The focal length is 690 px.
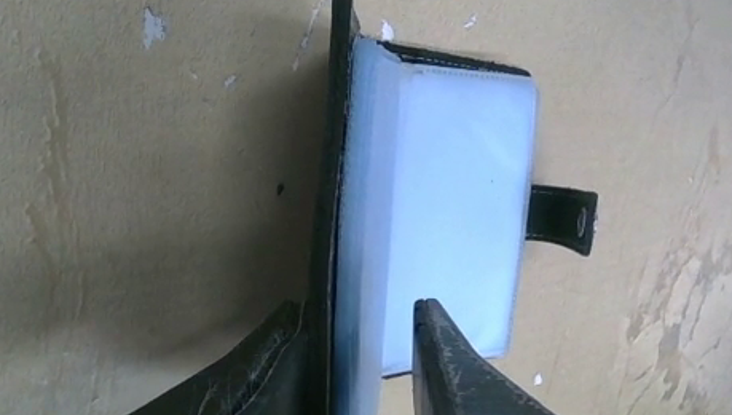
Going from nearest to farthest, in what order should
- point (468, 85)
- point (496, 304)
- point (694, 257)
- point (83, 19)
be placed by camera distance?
point (83, 19) → point (468, 85) → point (496, 304) → point (694, 257)

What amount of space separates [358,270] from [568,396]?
190mm

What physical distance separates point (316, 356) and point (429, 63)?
0.10m

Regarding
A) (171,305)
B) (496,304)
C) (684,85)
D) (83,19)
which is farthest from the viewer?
(684,85)

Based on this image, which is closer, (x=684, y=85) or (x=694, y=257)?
(x=684, y=85)

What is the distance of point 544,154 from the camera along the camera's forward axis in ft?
0.86

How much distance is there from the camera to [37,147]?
0.478ft

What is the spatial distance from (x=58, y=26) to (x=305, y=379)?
0.291 feet

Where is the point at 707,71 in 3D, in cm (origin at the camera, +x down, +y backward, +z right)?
(-7.0, -34.1, 17.5)

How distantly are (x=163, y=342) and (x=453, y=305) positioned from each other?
0.09m

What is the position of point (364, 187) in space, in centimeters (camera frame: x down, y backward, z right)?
(-0.5, -15.9, 0.0)

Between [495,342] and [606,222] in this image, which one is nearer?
[495,342]

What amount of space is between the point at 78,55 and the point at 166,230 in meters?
0.04

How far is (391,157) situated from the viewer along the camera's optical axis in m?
0.18

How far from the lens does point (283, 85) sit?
18.1 cm

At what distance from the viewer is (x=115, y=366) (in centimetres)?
16.5

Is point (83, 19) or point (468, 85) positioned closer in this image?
point (83, 19)

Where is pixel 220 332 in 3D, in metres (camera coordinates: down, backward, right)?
(0.033, -0.182, -0.038)

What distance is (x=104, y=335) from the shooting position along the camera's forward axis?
0.16 metres

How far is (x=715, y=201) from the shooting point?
375 millimetres

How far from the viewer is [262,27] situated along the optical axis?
0.572 ft

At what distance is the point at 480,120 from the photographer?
203 millimetres

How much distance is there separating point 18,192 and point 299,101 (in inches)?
2.84
